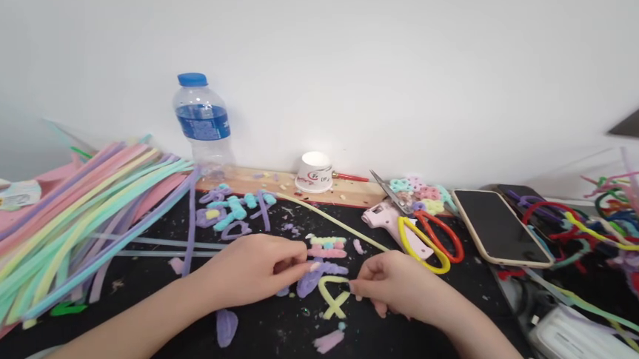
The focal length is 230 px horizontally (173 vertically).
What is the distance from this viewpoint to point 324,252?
0.316 metres

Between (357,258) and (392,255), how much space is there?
0.209 ft

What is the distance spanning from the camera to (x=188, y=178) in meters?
0.409

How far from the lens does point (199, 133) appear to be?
1.058 ft

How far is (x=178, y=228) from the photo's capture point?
34.7 centimetres

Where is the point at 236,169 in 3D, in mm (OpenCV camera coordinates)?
(-158, -29, 458)

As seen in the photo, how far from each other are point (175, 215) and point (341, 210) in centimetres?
24.6

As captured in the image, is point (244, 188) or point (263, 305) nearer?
point (263, 305)

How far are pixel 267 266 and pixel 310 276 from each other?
0.246 ft

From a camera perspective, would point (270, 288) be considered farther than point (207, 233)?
No

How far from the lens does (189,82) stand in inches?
10.95

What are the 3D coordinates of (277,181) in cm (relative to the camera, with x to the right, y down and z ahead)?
(-7.6, 0.1, 44.0)

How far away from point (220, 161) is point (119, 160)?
0.472ft

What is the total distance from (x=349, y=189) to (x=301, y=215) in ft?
0.372

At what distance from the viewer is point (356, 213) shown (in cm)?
38.9

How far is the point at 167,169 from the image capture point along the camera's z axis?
40.7 centimetres

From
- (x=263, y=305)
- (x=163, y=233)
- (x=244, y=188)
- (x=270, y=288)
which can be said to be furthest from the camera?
(x=244, y=188)

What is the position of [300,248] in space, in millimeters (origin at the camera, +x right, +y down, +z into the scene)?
(-20, 99, 277)

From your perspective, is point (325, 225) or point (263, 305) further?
point (325, 225)

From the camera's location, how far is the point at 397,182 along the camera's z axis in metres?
0.435

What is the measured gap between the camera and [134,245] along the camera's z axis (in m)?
0.327

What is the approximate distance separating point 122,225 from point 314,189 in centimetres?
26.8

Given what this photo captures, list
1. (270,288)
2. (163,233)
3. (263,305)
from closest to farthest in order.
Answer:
(270,288), (263,305), (163,233)
